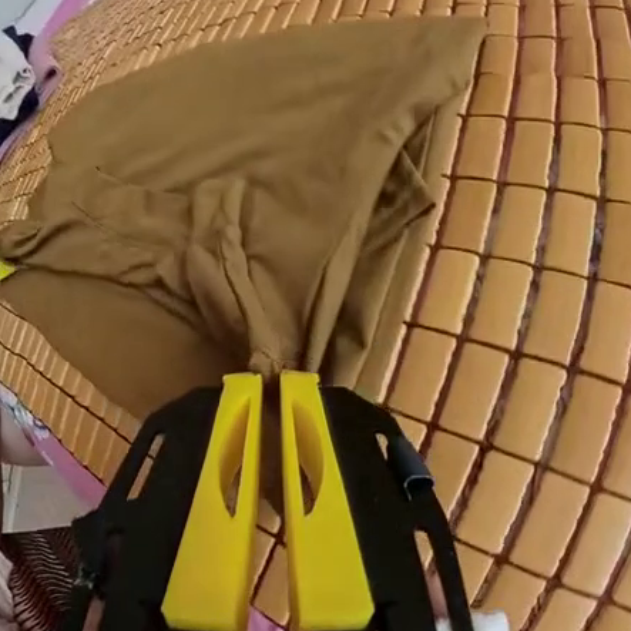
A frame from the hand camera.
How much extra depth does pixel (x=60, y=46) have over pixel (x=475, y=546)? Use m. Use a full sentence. Along the optical axis, pixel (x=60, y=46) is offset behind pixel (x=475, y=546) by 0.52 meters.
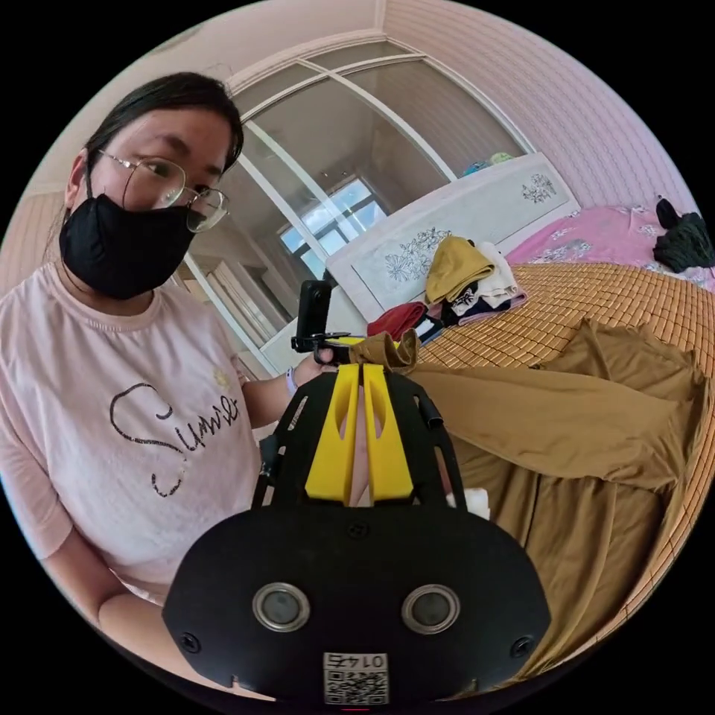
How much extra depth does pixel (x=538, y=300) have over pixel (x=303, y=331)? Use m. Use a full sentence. Along the optical axis, pixel (x=538, y=300) is offset behind pixel (x=303, y=331) by 0.15 meters.
